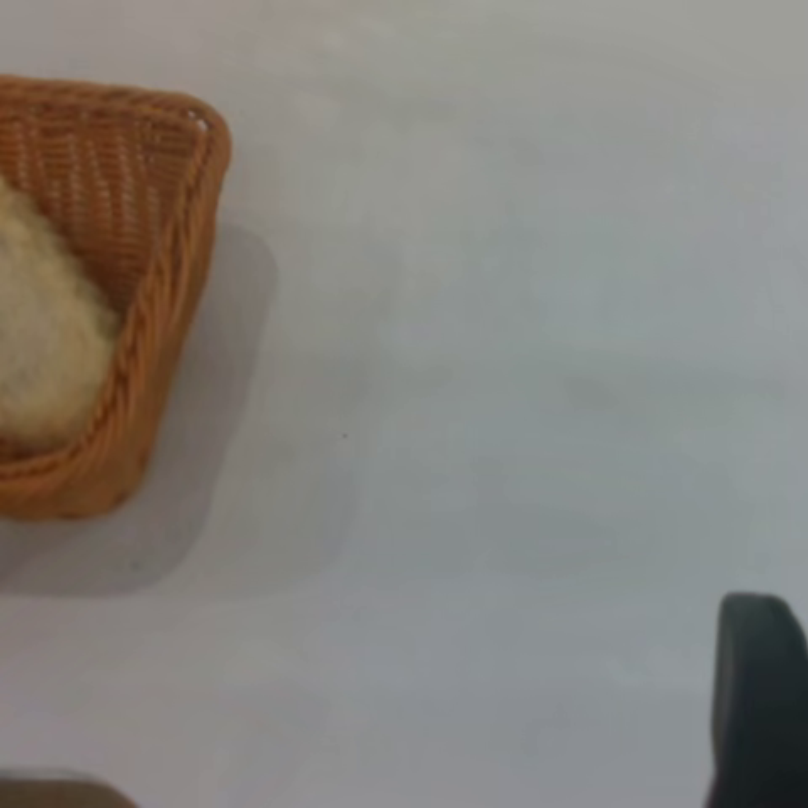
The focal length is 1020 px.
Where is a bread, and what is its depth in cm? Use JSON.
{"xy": [58, 320], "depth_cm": 42.0}
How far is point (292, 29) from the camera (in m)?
0.61
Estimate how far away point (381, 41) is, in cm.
60.8
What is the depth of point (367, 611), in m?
0.43
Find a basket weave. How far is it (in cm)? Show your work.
Location: (122, 164)
Endpoints: (115, 88), (115, 505)
Apparent size = 505 - 88 = 417 px
Actual size ≈ 18.7 cm
Depth = focal length * actual size / apparent size = 1020 * 18.7 / 417 = 45.7 cm
